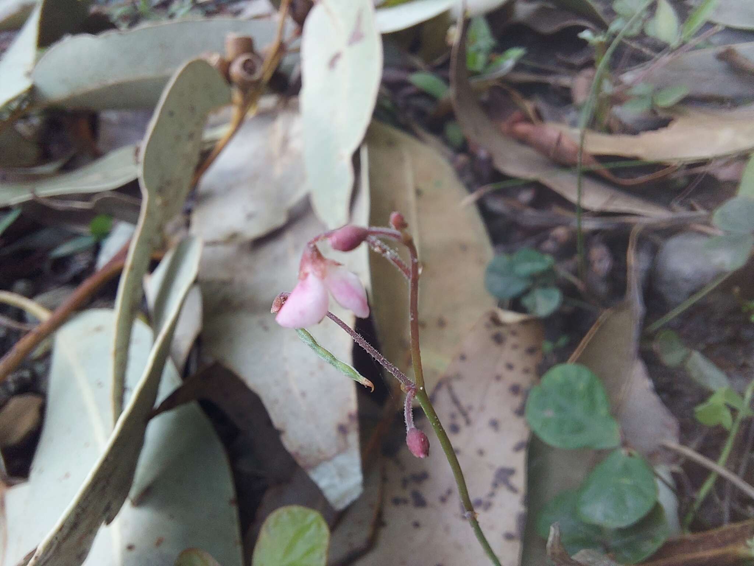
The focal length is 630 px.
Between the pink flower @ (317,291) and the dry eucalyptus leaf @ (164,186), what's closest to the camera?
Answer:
the pink flower
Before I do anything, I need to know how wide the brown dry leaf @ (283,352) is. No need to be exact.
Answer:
approximately 1 inch
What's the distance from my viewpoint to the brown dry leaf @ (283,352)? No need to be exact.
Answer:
approximately 5 inches
